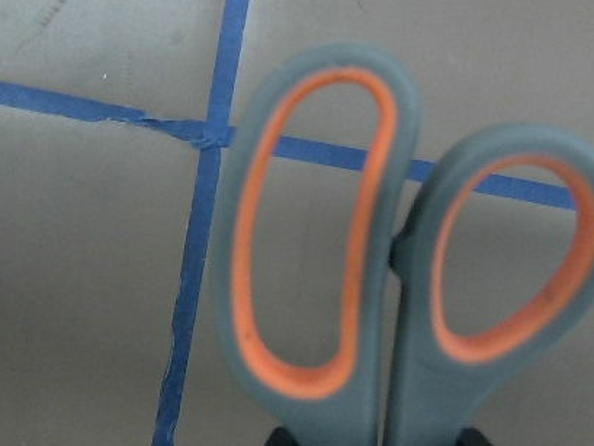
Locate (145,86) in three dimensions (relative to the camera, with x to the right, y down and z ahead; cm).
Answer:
(-6.6, -6.0, 29.8)

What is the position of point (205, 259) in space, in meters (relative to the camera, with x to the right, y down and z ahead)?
(-0.042, 0.017, 0.315)

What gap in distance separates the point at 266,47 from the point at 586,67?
14.6cm

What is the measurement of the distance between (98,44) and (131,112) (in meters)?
0.032

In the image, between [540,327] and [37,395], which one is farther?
[37,395]

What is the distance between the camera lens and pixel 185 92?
299mm

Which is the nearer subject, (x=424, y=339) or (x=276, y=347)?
(x=424, y=339)

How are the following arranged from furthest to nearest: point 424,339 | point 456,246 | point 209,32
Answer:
point 456,246
point 209,32
point 424,339

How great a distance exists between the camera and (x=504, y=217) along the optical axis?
316mm

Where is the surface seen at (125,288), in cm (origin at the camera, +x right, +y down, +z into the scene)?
(-7.9, 3.0, 31.5)

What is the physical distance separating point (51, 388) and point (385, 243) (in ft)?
0.796

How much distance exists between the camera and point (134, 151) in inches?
11.94

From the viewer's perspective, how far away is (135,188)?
0.306 metres

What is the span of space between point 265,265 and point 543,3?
17.3 centimetres

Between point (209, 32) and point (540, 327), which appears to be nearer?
point (540, 327)

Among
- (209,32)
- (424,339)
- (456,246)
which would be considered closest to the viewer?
(424,339)

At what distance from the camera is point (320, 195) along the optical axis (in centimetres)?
31.1

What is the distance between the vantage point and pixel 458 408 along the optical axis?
0.451 feet

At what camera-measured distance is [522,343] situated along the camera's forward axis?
0.139 metres

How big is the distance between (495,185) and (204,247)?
5.49 inches

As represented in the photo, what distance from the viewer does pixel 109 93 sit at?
0.298 meters

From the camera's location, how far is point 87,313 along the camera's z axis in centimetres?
31.6

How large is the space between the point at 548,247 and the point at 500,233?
0.025 metres
